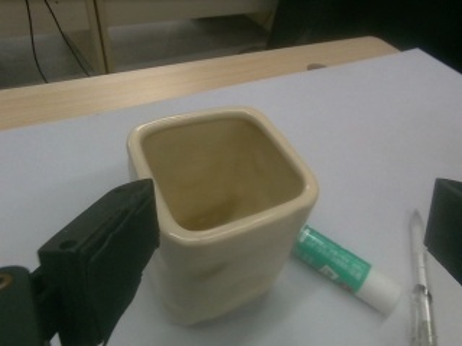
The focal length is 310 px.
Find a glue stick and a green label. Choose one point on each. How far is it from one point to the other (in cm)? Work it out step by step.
Glue stick: pixel (319, 253), depth ≈ 23.1 cm
Green label: pixel (337, 263), depth ≈ 22.8 cm
Difference in the image plane ≈ 1.4 cm
Depth difference = 23.1 - 22.8 = 0.3 cm
Distance = sqrt(difference in the image plane^2 + depth difference^2) = sqrt(1.4^2 + 0.3^2) = 1.4 cm
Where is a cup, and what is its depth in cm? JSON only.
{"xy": [236, 183], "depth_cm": 22.9}
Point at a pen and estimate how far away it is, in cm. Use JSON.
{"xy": [425, 332], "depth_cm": 22.2}
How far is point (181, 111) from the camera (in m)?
0.347
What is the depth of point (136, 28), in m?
1.792
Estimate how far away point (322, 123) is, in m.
0.384
